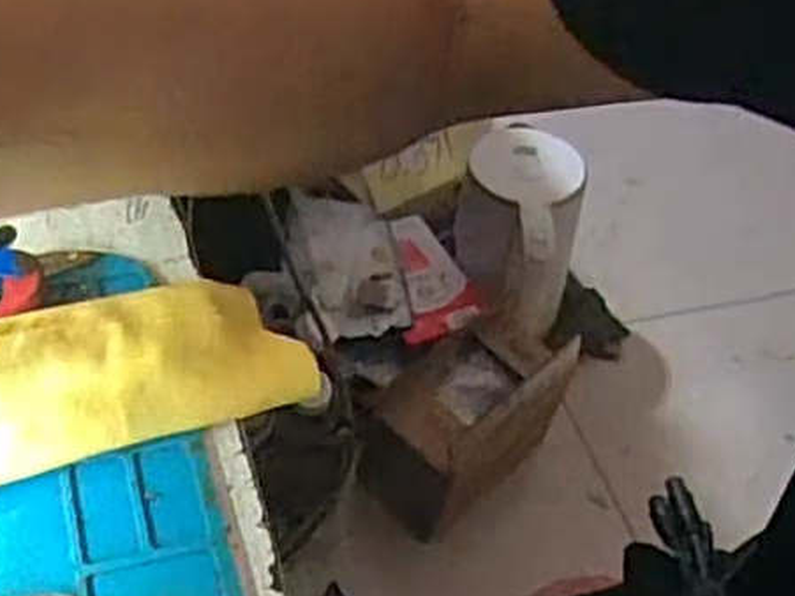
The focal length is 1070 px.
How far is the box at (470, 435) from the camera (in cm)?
114.2
